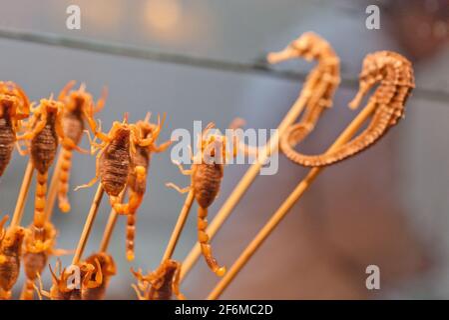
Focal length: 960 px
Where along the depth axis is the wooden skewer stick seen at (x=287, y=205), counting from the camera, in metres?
0.330 metres or so.

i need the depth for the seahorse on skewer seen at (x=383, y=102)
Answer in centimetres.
That's 32.1 centimetres.

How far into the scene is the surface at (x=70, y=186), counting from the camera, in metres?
Depth: 0.322 metres.

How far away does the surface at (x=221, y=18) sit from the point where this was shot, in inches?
Somewhere near 15.4 inches.

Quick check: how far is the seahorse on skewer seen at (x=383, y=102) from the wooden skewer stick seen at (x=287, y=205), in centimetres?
About 4.8 centimetres apart.

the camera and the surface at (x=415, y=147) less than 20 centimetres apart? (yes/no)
No.

